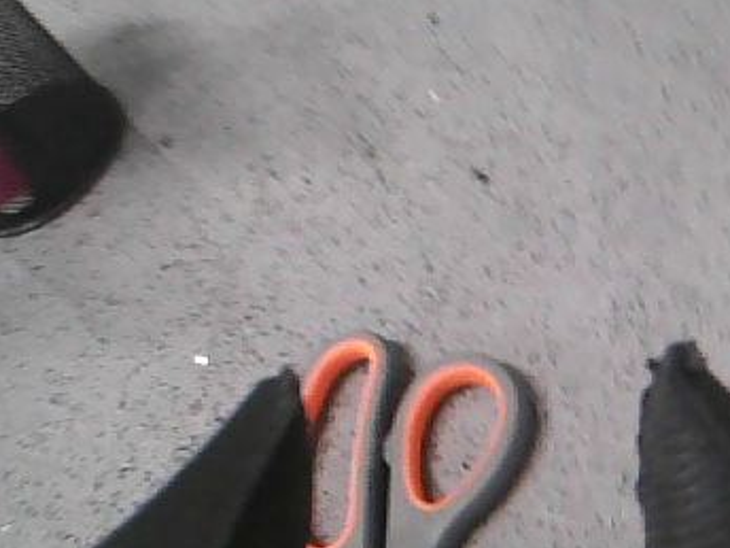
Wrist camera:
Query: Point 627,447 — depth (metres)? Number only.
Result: 0.293
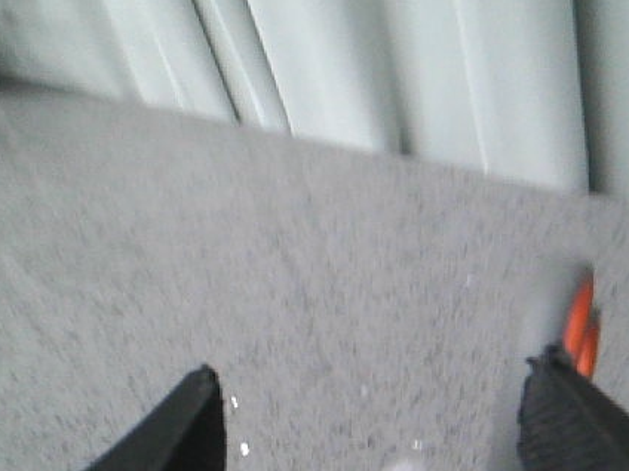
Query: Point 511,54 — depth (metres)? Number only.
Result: 0.439
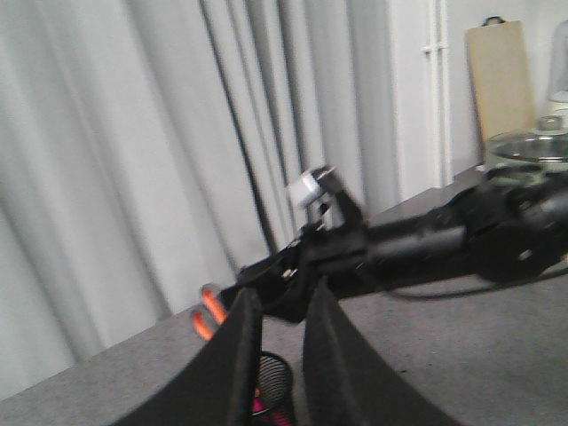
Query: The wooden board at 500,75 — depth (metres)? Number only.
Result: 1.184
